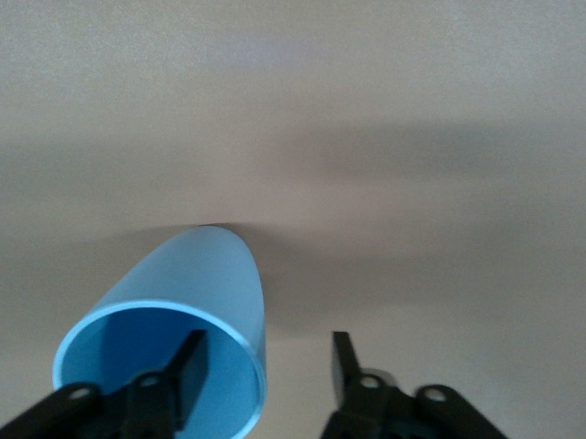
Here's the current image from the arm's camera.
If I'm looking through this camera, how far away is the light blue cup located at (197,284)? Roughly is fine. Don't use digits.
five inches
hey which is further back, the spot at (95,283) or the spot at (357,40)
the spot at (95,283)
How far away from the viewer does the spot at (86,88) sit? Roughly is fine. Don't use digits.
seven inches
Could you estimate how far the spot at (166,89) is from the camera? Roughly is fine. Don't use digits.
eight inches
